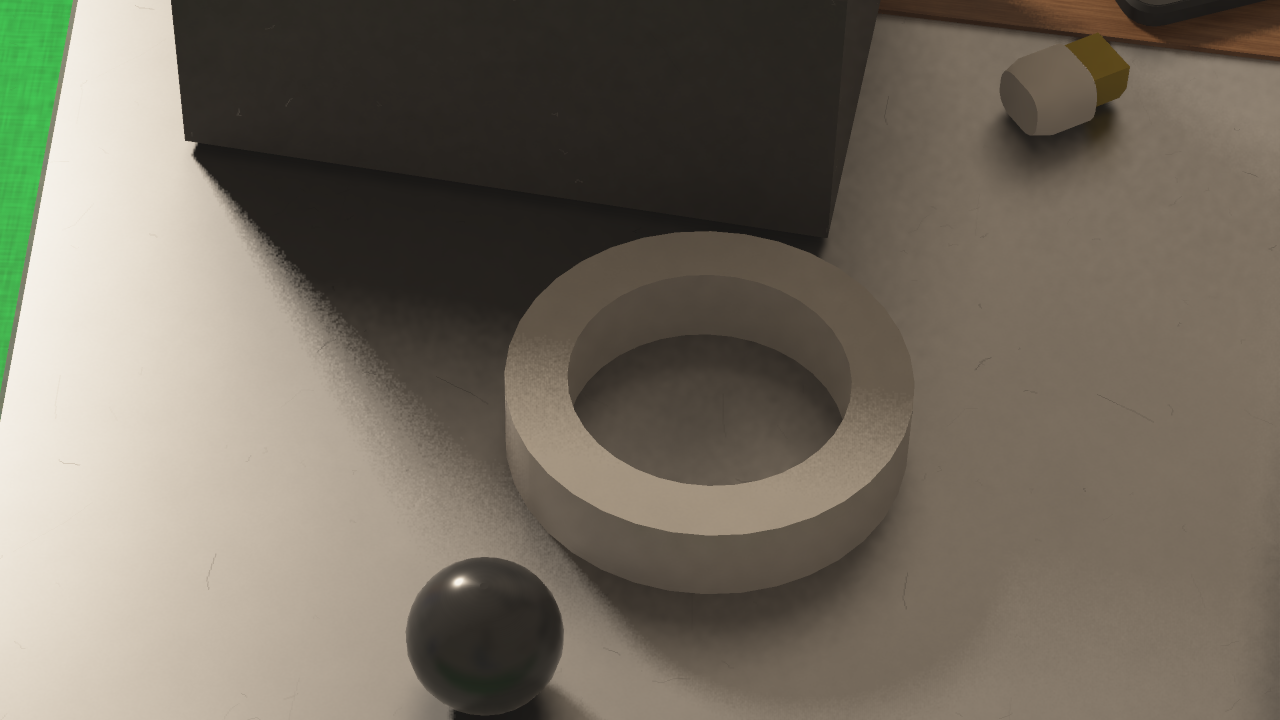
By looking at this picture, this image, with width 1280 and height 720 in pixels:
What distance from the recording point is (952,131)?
106.7 cm

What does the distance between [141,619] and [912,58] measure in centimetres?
30.3

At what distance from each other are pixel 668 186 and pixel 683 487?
0.399ft

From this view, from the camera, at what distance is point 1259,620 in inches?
37.21

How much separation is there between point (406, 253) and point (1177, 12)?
0.817 ft

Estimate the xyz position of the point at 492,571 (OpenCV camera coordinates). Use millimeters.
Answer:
(-37, 53, 901)

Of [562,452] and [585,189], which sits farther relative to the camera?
[585,189]

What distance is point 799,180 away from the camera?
101.8 cm

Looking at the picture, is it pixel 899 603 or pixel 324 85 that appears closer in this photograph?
pixel 899 603

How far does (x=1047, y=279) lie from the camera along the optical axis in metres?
1.03

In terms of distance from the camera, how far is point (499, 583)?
89.8 centimetres

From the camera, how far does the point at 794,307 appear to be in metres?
0.99

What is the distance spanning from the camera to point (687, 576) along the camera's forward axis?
3.093 feet

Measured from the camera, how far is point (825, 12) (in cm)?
97.0

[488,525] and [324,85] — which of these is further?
[324,85]

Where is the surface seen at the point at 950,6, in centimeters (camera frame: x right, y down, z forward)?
(9.4, -10.8, 110.1)

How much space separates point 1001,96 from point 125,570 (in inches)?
11.86
